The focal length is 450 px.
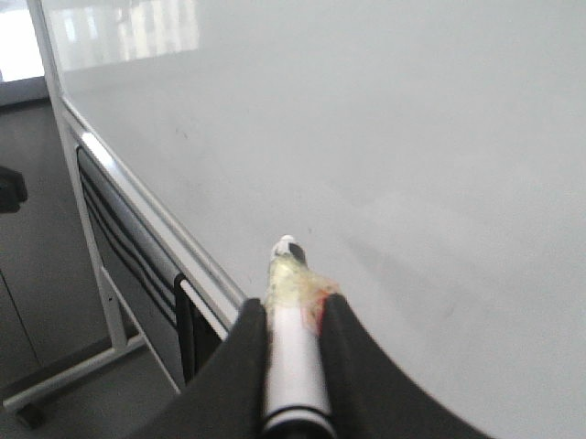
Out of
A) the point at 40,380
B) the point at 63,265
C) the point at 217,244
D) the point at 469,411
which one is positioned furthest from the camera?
the point at 40,380

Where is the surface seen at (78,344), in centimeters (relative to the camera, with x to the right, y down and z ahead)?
(-57.4, 35.3, 118.9)

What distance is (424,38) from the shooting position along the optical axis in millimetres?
189

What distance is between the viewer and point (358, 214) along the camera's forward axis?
25.6 cm

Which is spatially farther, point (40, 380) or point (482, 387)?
point (40, 380)

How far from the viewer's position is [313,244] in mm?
303

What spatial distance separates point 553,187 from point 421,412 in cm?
13.2

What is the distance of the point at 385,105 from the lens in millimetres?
216

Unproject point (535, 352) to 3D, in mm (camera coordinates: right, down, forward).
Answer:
(102, 61, 194)

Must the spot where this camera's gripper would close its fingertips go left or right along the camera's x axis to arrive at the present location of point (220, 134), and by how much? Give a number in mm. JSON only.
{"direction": "left", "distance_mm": 62}

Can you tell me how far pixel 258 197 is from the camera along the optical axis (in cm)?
34.2

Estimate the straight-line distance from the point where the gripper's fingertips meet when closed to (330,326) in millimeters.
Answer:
24

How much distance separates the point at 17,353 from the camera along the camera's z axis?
1096 millimetres

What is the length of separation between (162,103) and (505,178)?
34.8 centimetres

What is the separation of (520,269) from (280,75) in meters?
0.171

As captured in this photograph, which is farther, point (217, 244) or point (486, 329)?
point (217, 244)

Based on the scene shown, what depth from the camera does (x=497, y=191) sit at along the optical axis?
0.604 ft

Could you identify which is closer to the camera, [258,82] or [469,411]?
[469,411]

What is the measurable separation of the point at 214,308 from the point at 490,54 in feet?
1.313

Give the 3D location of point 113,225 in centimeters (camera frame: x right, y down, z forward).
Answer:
(-30.7, 2.6, 75.3)

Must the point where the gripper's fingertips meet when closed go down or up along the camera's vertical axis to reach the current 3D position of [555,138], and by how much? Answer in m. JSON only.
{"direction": "up", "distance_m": 0.057}

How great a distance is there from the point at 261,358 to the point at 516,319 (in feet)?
0.496

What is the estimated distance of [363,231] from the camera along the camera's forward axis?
0.258m

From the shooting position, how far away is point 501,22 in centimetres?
16.3

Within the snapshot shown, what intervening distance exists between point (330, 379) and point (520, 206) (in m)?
0.127

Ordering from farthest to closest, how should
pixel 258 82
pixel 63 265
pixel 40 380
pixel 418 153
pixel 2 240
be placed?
pixel 40 380 → pixel 63 265 → pixel 2 240 → pixel 258 82 → pixel 418 153

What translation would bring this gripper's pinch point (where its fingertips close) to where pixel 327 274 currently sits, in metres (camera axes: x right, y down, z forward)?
(0.020, 0.012, 0.184)
